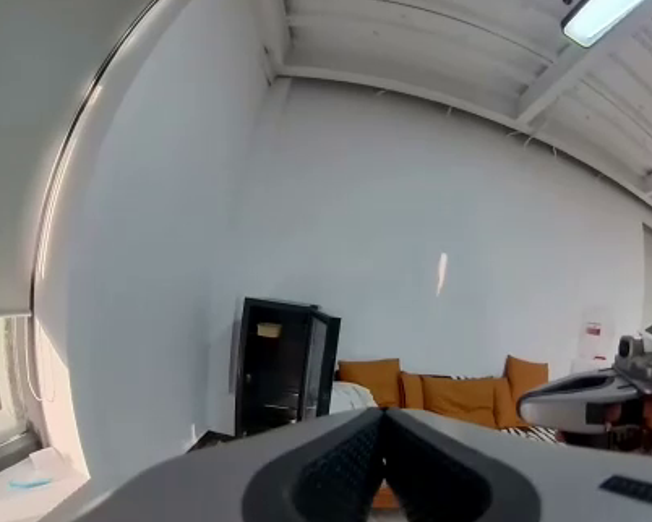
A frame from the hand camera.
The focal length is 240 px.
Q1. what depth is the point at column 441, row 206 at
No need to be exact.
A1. approx. 165 cm

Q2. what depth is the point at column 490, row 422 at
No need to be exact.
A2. approx. 113 cm

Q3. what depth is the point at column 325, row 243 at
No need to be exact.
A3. approx. 167 cm

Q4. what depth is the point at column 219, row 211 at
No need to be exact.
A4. approx. 155 cm

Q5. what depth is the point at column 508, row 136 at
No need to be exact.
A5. approx. 171 cm

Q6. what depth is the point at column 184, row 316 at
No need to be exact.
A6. approx. 127 cm

